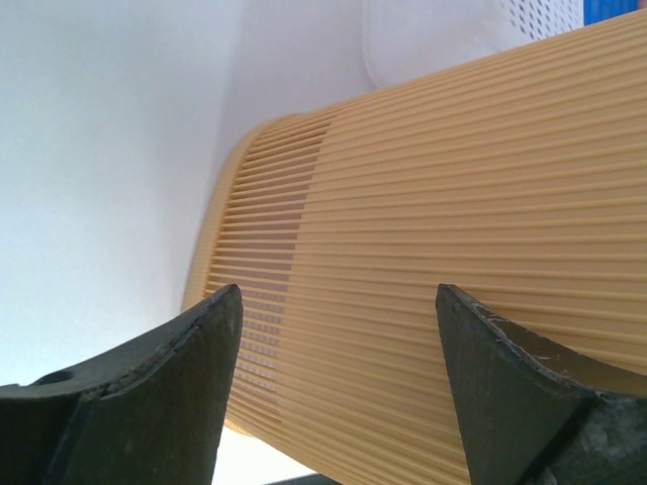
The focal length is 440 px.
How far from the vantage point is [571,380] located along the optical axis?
0.067 meters

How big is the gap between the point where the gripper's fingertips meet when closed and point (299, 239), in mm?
78

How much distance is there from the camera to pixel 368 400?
171mm

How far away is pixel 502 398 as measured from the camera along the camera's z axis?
0.088m

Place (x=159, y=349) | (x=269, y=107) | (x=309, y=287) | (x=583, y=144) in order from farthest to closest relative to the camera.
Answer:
(x=269, y=107) → (x=309, y=287) → (x=583, y=144) → (x=159, y=349)

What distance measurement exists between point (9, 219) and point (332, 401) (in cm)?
19.4

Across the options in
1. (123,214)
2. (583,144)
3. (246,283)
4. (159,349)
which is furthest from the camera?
(123,214)

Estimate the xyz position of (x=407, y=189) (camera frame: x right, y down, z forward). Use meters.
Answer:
(0.037, -0.023, 0.188)

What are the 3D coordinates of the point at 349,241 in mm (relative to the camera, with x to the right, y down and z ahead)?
(12, 0, 200)

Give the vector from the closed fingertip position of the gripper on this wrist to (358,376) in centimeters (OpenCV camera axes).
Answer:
(0.8, 3.6, 2.7)

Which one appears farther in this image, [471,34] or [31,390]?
[471,34]

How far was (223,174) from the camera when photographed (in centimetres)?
29.4

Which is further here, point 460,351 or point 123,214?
point 123,214

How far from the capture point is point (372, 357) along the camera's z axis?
0.573 ft

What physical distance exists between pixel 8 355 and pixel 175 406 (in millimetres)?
198

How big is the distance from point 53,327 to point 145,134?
12.5 cm

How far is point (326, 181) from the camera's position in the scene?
22.3 centimetres

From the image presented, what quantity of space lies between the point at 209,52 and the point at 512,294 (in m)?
0.258

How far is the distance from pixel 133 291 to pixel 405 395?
18.6 cm

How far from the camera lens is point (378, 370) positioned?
171 mm

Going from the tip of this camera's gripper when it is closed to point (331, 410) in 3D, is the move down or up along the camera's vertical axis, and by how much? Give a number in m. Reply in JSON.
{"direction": "down", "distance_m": 0.052}

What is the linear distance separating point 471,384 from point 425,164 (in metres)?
0.104

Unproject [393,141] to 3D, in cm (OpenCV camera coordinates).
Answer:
(3.3, -4.7, 20.2)

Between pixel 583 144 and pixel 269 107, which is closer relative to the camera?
pixel 583 144

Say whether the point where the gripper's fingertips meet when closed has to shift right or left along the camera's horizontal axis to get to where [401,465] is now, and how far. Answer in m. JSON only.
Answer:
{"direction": "right", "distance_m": 0.023}

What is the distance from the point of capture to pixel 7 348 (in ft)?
0.769

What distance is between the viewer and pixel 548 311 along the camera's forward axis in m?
0.136
